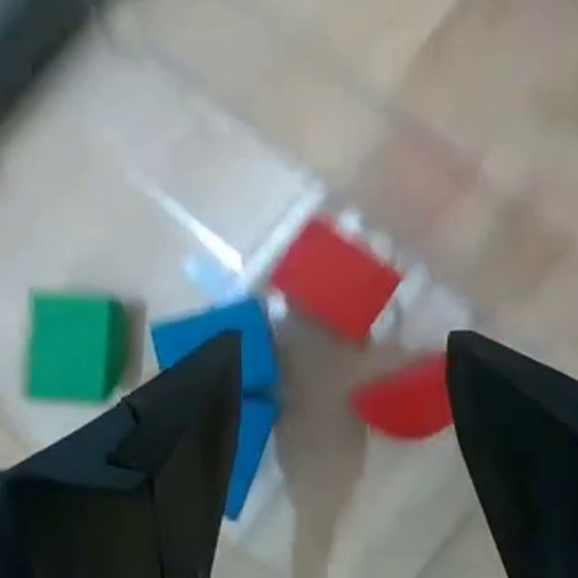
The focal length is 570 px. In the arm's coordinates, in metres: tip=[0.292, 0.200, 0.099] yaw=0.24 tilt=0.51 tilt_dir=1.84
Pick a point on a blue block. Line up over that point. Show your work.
Blue block: pixel (182, 333)
Where the gripper would land: (323, 364)
Error right in the picture ≈ -0.048 m
Error up in the picture ≈ 0.010 m
Picture right, in the arm's axes = (cos(yaw), sin(yaw)) = (cos(0.24), sin(0.24)) = (0.971, 0.238)
Picture up, in the arm's axes = (-sin(yaw), cos(yaw)) = (-0.238, 0.971)
Move = error right × picture right + error up × picture up = -0.048 × (0.971, 0.238) + 0.010 × (-0.238, 0.971) = (-0.049, -0.002) m
New position = tip + move = (0.292, 0.200) + (-0.049, -0.002) = (0.243, 0.198) m
Length of the move = √((-0.049)² + (-0.002)²) = 0.049 m
Lined up already (within 0.02 m)? 0.049 ≥ 0.02, so no
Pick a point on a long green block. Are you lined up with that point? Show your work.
Long green block: pixel (80, 321)
Where the gripper would land: (323, 364)
Error right in the picture ≈ -0.084 m
Error up in the picture ≈ 0.014 m
Picture right, in the arm's axes = (cos(yaw), sin(yaw)) = (cos(0.24), sin(0.24)) = (0.971, 0.238)
Picture up, in the arm's axes = (-sin(yaw), cos(yaw)) = (-0.238, 0.971)
Move = error right × picture right + error up × picture up = -0.084 × (0.971, 0.238) + 0.014 × (-0.238, 0.971) = (-0.085, -0.006) m
New position = tip + move = (0.292, 0.200) + (-0.085, -0.006) = (0.207, 0.194) m
Length of the move = √((-0.085)² + (-0.006)²) = 0.085 m
Lined up (within 0.02 m)? 0.085 ≥ 0.02, so no
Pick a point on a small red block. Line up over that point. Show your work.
Small red block: pixel (400, 402)
Where the gripper would land: (323, 364)
Error right in the picture ≈ 0.023 m
Error up in the picture ≈ -0.013 m
Picture right, in the arm's axes = (cos(yaw), sin(yaw)) = (cos(0.24), sin(0.24)) = (0.971, 0.238)
Picture up, in the arm's axes = (-sin(yaw), cos(yaw)) = (-0.238, 0.971)
Move = error right × picture right + error up × picture up = 0.023 × (0.971, 0.238) + (-0.013) × (-0.238, 0.971) = (0.025, -0.007) m
New position = tip + move = (0.292, 0.200) + (0.025, -0.007) = (0.317, 0.193) m
Length of the move = √(0.025² + (-0.007)²) = 0.026 m
Lined up already (within 0.02 m)? 0.026 ≥ 0.02, so no
